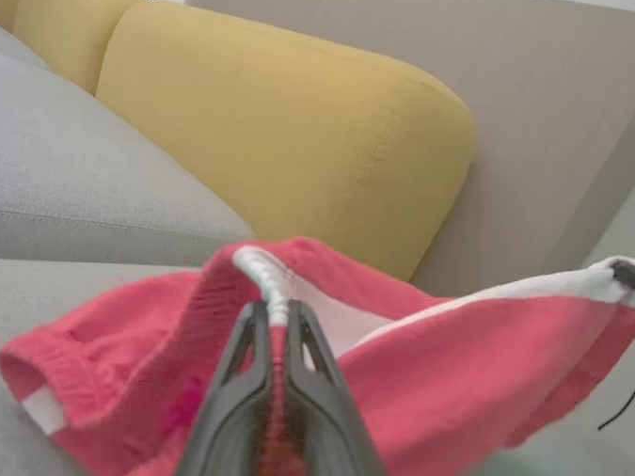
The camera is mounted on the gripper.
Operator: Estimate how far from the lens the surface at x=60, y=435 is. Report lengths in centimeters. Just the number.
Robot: 16.2
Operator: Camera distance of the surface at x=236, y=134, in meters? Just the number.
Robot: 0.910
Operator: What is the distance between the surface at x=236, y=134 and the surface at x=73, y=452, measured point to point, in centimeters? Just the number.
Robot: 80.5
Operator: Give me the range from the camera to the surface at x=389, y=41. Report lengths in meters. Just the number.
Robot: 1.098
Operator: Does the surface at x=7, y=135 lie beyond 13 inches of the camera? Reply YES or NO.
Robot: YES.
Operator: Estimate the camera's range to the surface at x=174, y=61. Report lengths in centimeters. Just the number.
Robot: 111.7
